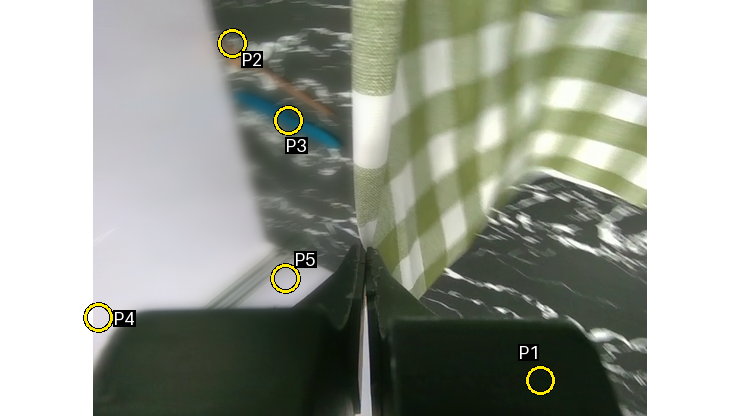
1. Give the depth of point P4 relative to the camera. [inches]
1.3 in
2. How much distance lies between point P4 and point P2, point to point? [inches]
21.5 in
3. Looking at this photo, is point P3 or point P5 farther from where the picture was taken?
point P5
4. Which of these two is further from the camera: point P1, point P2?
point P2
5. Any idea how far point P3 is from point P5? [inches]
13.8 in
